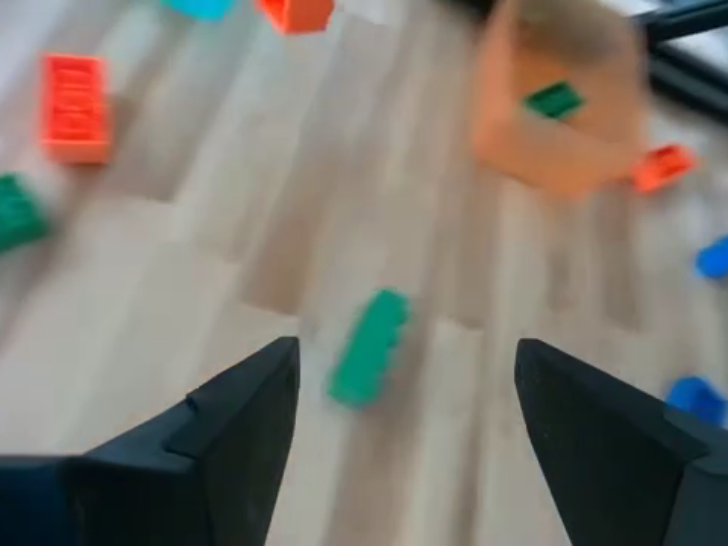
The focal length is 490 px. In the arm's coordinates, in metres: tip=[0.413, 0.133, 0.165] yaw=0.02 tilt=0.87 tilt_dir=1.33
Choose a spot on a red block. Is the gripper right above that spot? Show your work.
Red block: pixel (76, 126)
Going straight down, the gripper lands at: (292, 462)
Gap right in the image ≈ -0.144 m
Gap up in the image ≈ 0.174 m
Image right, in the arm's axes = (cos(yaw), sin(yaw)) = (cos(0.02), sin(0.02)) = (1.000, 0.020)
Image up, in the arm's axes = (-sin(yaw), cos(yaw)) = (-0.020, 1.000)
Move = gap right × image right + gap up × image up = -0.144 × (1.000, 0.020) + 0.174 × (-0.020, 1.000) = (-0.147, 0.171) m
Target = tip + move = (0.413, 0.133) + (-0.147, 0.171) = (0.266, 0.304) m
Length of the move = √((-0.147)² + 0.171²) = 0.225 m
Lined up (within 0.02 m)? 0.225 ≥ 0.02, so no
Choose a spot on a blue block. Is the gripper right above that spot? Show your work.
Blue block: pixel (727, 255)
Going straight down, the gripper lands at: (292, 462)
Gap right in the image ≈ 0.365 m
Gap up in the image ≈ 0.180 m
Image right, in the arm's axes = (cos(yaw), sin(yaw)) = (cos(0.02), sin(0.02)) = (1.000, 0.020)
Image up, in the arm's axes = (-sin(yaw), cos(yaw)) = (-0.020, 1.000)
Move = gap right × image right + gap up × image up = 0.365 × (1.000, 0.020) + 0.180 × (-0.020, 1.000) = (0.361, 0.187) m
Target = tip + move = (0.413, 0.133) + (0.361, 0.187) = (0.774, 0.320) m
Length of the move = √(0.361² + 0.187²) = 0.407 m
Lined up (within 0.02 m)? 0.407 ≥ 0.02, so no
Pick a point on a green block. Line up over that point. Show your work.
Green block: pixel (555, 100)
Going straight down, the gripper lands at: (292, 462)
Gap right in the image ≈ 0.208 m
Gap up in the image ≈ 0.308 m
Image right, in the arm's axes = (cos(yaw), sin(yaw)) = (cos(0.02), sin(0.02)) = (1.000, 0.020)
Image up, in the arm's axes = (-sin(yaw), cos(yaw)) = (-0.020, 1.000)
Move = gap right × image right + gap up × image up = 0.208 × (1.000, 0.020) + 0.308 × (-0.020, 1.000) = (0.202, 0.312) m
Target = tip + move = (0.413, 0.133) + (0.202, 0.312) = (0.615, 0.445) m
Length of the move = √(0.202² + 0.312²) = 0.372 m
Lined up to begin with (within 0.02 m)? 0.372 ≥ 0.02, so no
